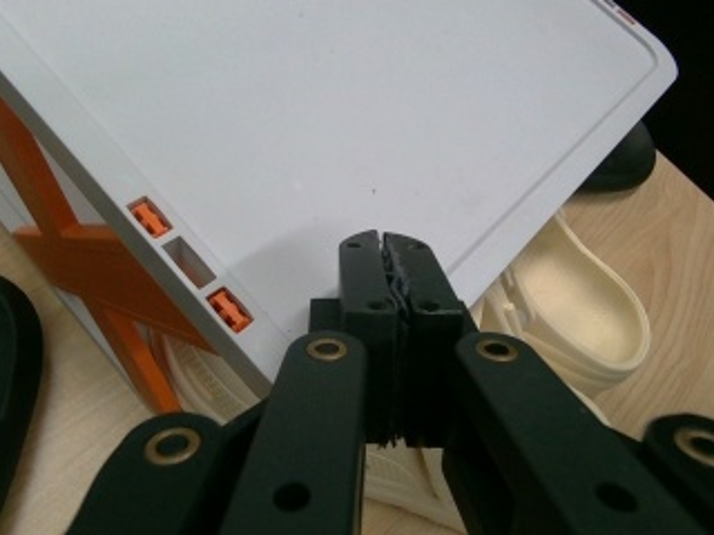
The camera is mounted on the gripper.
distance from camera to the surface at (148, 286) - 124 mm
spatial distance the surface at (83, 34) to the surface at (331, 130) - 67 mm
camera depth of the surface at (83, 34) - 117 mm
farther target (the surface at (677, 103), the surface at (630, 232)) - The surface at (677, 103)
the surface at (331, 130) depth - 134 mm
